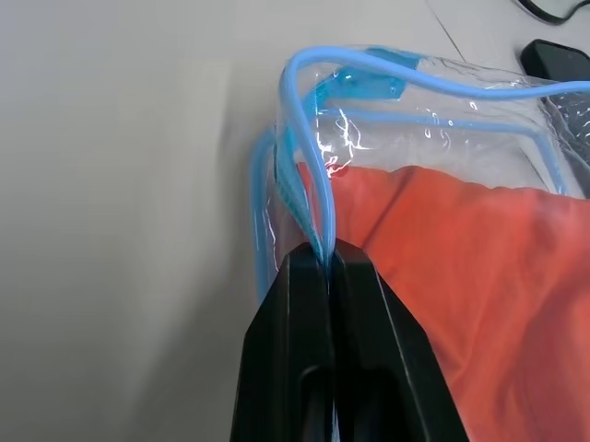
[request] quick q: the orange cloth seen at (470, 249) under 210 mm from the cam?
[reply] Yes.
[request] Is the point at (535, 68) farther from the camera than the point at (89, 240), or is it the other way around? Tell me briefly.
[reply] The point at (535, 68), it's more distant.
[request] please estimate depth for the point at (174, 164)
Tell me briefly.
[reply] The depth is 129 mm.
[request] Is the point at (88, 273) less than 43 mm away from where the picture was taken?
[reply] No.
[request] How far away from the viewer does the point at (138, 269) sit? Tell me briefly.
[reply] Estimated at 109 mm.
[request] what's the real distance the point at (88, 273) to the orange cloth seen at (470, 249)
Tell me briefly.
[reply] Roughly 120 mm.
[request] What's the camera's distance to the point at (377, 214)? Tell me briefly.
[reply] About 118 mm from the camera.
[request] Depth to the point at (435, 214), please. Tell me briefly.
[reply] Looks like 123 mm.
